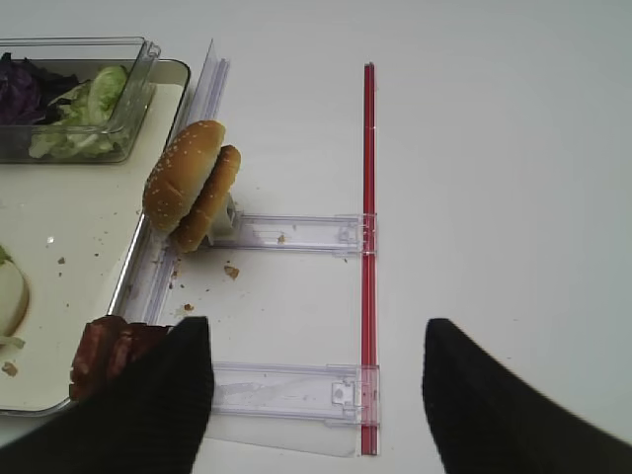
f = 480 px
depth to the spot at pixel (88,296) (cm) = 38
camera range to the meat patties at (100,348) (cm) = 30
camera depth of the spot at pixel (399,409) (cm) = 31
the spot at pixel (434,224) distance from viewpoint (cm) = 38
